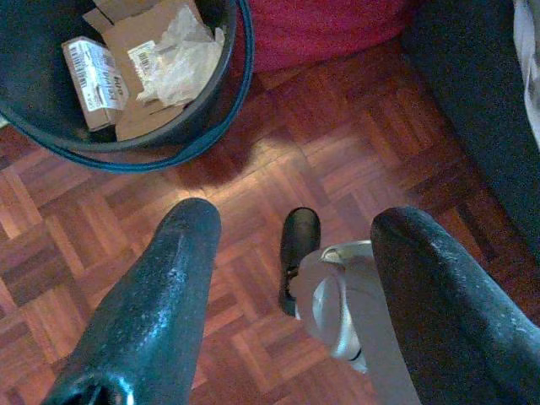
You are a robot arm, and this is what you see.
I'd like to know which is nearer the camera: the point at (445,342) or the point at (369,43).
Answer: point at (445,342)
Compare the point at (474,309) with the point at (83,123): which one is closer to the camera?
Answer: point at (474,309)
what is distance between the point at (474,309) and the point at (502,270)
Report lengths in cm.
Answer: 70.8
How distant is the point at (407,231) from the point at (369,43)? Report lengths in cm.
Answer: 63.5
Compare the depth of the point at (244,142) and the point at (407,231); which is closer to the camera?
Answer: point at (407,231)
